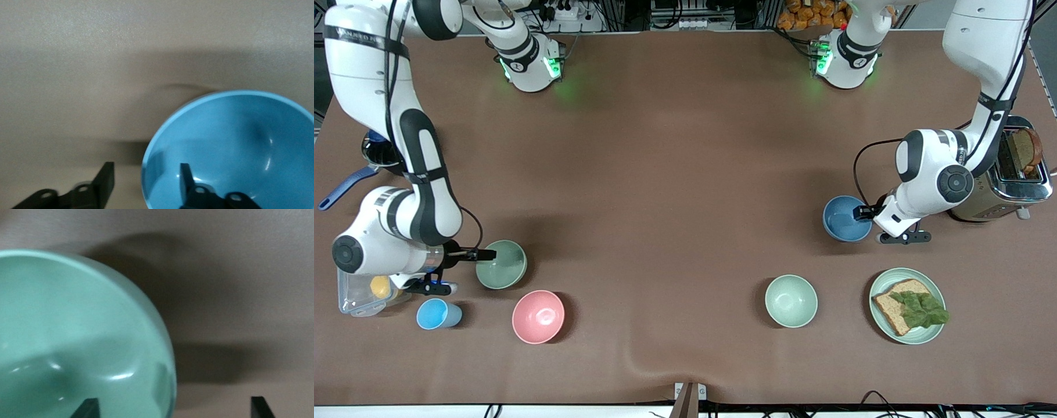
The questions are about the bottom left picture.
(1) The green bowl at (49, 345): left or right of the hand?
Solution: Left.
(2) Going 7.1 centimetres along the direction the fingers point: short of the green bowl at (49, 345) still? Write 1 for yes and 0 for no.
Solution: 0
